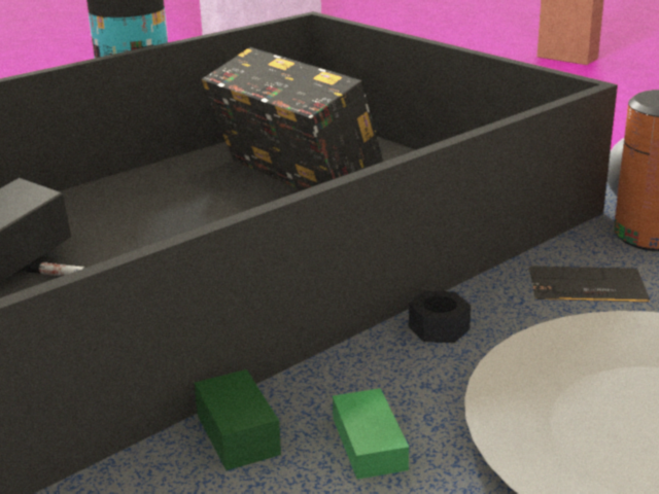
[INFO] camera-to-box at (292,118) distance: 33.9 inches
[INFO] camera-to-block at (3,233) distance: 29.6 inches
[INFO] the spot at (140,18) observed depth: 37.7 inches
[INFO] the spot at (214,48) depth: 39.8 inches
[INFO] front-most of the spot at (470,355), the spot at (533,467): the spot at (533,467)
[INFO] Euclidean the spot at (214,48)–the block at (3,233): 13.8 inches
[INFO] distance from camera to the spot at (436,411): 24.1 inches
